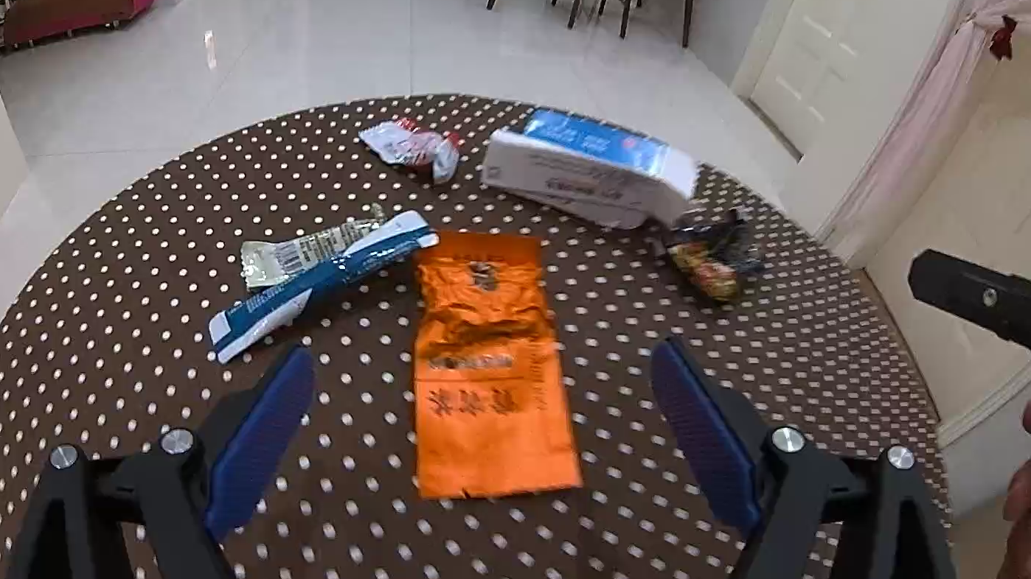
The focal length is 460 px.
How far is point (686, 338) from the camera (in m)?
0.195
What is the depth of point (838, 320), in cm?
21.9
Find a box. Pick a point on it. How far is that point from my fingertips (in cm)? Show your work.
Where the fingertips would meet: at (480, 341), depth ~ 13.1 cm
Box: at (609, 177), depth ~ 22.3 cm
Forward = object depth - fingertip depth = 22.3 - 13.1 = 9.2 cm
Right of the fingertips ~ 6.5 cm
Down from the fingertips ~ -5.8 cm
Distance = sqrt(forward**2 + right**2 + down**2) = sqrt(9.2**2 + 6.5**2 + (-5.8)**2) = 12.7 cm
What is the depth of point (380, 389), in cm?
16.2
